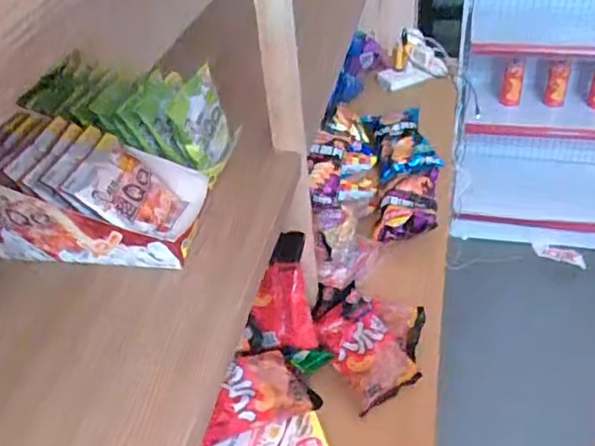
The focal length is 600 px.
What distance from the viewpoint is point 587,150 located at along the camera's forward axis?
226.8 cm

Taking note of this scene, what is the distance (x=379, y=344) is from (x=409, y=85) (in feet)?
3.254

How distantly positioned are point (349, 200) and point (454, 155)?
1.067 meters

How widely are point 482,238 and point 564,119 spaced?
0.530m

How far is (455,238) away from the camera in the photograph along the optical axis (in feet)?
7.478

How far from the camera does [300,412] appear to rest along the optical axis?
766 mm

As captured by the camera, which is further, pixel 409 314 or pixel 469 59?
pixel 469 59

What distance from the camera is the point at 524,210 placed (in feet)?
7.781

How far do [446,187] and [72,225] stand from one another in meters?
1.701

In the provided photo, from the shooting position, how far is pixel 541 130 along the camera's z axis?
77.85 inches

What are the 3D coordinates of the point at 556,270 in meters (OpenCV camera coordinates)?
(0.931, 0.170, 2.110)

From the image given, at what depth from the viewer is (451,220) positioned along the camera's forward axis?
2.228m

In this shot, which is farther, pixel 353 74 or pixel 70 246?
pixel 353 74

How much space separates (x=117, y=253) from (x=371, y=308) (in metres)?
0.446

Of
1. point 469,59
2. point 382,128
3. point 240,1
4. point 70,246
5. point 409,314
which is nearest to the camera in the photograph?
point 70,246

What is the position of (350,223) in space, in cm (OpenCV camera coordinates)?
(9.3, 0.0, 104.4)

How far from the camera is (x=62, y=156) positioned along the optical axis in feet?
2.065

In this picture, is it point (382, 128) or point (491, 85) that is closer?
point (382, 128)

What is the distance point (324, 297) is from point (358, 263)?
107 mm

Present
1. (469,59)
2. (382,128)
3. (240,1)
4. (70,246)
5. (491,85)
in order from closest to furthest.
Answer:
(70,246), (240,1), (382,128), (469,59), (491,85)

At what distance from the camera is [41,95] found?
0.698 metres

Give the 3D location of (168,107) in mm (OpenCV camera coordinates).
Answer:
(-153, -138, 724)

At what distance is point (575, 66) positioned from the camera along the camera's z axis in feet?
6.200
